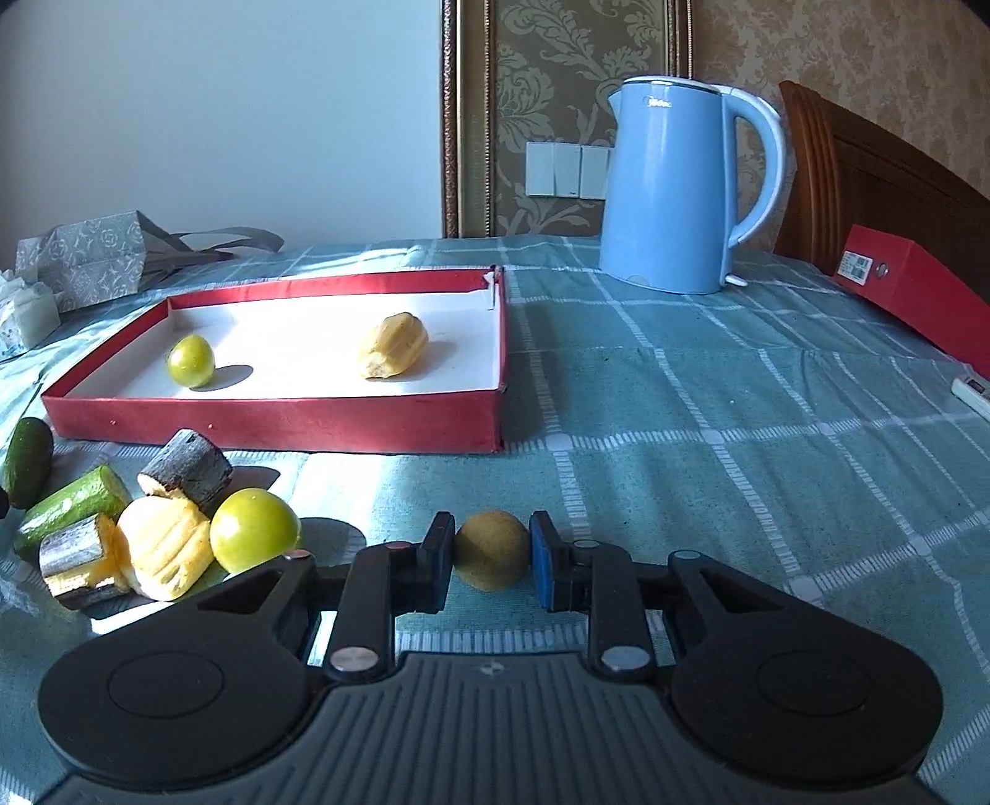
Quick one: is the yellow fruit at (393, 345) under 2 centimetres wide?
No.
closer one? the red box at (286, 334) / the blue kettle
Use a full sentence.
Of the red box at (286, 334) and the blue kettle, nearest the camera position is the red box.
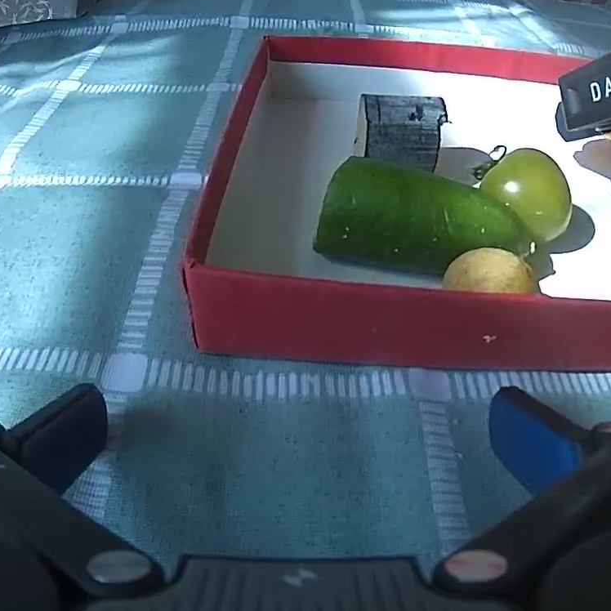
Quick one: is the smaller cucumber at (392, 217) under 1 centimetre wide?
No.
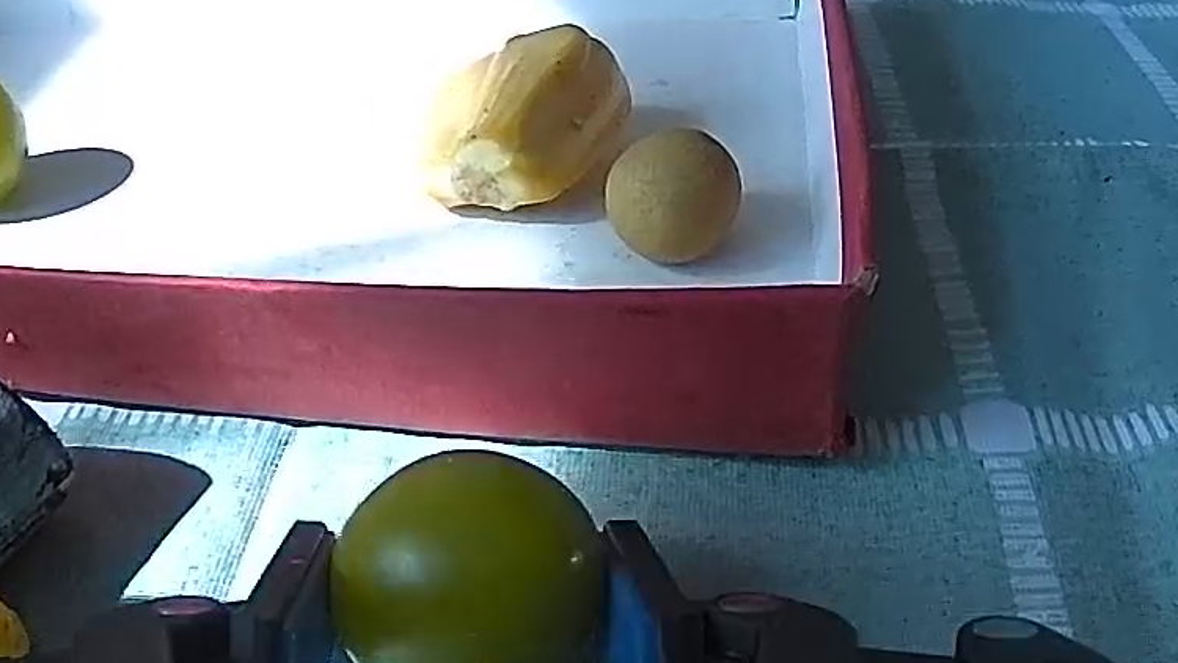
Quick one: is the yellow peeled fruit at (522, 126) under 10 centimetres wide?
Yes.
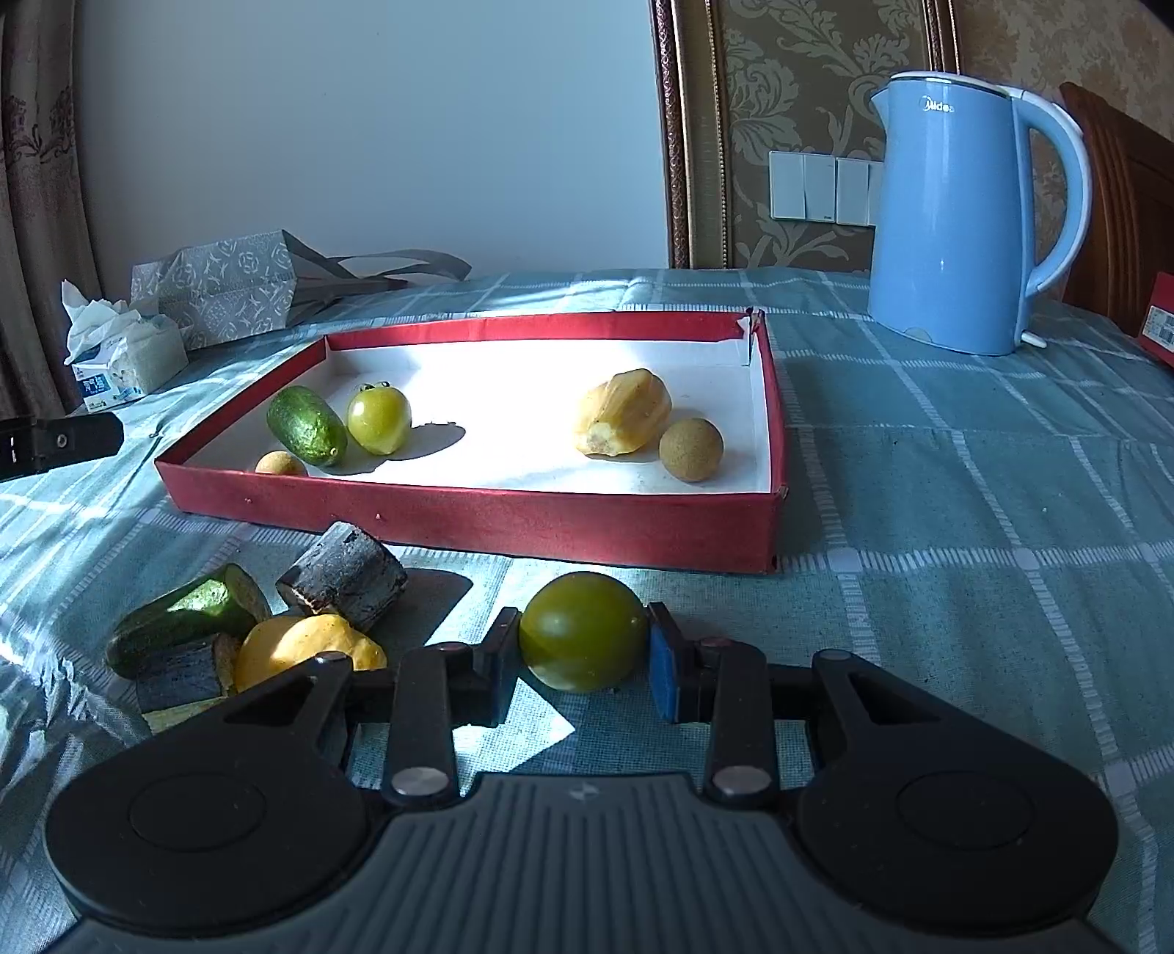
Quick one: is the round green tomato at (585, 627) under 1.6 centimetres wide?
No.
